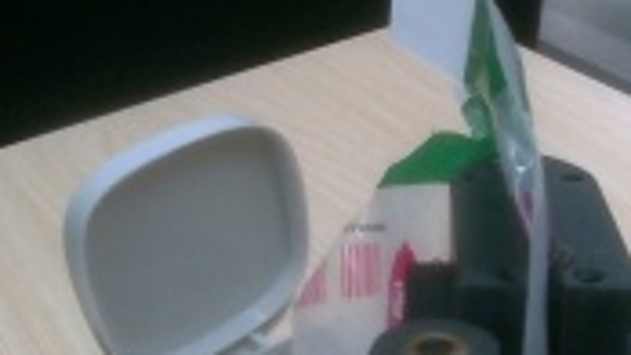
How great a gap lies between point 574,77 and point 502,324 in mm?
592

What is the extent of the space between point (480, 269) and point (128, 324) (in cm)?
17.9

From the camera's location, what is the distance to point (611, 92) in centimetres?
60.7

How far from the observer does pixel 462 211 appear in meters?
0.095

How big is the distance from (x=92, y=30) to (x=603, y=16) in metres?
1.698

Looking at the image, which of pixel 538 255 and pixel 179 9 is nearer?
pixel 538 255

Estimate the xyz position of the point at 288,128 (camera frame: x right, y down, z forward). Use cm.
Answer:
(-1.8, -3.6, 58.5)

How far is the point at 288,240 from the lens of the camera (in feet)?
0.900

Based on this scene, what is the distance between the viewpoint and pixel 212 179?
0.240 meters

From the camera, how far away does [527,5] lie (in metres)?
1.423

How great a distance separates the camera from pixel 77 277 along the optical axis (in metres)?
0.227

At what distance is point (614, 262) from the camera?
0.257 feet

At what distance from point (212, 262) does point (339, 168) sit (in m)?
0.289

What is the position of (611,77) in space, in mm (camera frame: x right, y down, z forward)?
(738, -249, 1882)

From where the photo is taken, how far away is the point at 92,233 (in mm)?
220

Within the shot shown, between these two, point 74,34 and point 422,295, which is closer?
point 422,295

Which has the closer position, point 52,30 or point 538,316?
point 538,316
